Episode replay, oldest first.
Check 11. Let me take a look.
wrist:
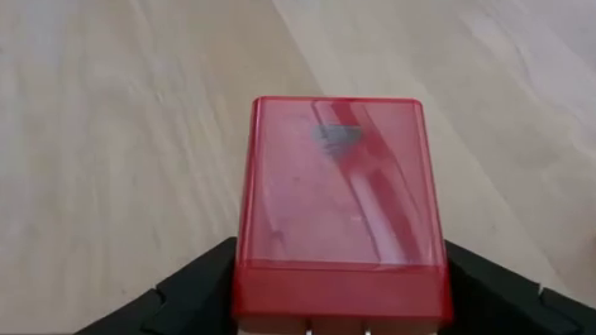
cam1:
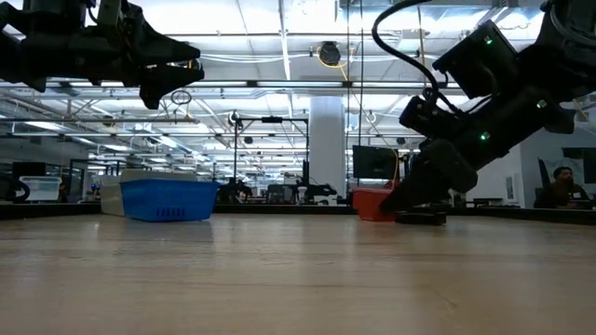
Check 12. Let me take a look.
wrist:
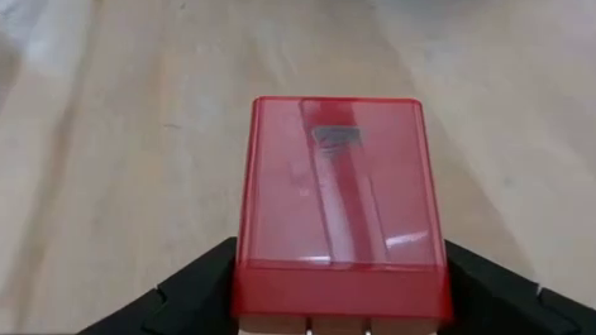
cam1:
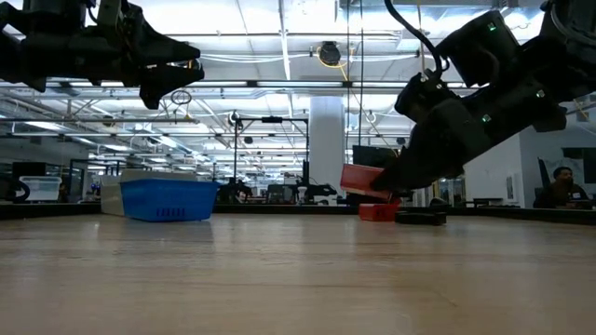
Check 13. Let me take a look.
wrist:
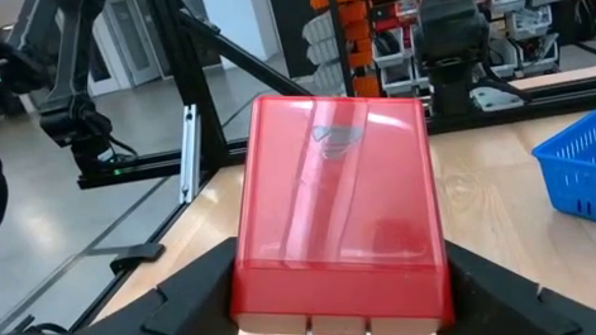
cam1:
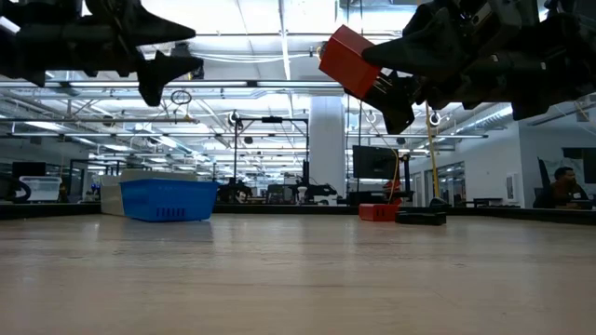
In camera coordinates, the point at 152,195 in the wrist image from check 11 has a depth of 0.14 m.
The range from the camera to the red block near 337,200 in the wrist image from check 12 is 0.09 m.
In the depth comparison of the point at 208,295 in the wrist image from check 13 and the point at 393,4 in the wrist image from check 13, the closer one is the point at 208,295 in the wrist image from check 13.
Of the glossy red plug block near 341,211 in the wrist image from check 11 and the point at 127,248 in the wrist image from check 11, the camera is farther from the point at 127,248 in the wrist image from check 11.
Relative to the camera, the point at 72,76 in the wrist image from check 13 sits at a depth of 0.65 m.
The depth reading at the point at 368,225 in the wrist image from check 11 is 0.09 m.
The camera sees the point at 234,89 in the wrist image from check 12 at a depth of 0.23 m.
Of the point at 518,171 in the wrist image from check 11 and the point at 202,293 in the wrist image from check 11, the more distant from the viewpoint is the point at 518,171 in the wrist image from check 11.
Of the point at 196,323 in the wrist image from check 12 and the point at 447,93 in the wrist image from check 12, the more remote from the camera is the point at 447,93 in the wrist image from check 12.
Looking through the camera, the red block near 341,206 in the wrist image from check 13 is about 0.09 m away.
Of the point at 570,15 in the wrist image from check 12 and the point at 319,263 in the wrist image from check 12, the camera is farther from the point at 570,15 in the wrist image from check 12.
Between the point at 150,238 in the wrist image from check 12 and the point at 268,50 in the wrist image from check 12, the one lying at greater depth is the point at 268,50 in the wrist image from check 12.
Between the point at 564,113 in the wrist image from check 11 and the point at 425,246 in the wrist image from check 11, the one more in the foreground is the point at 425,246 in the wrist image from check 11.
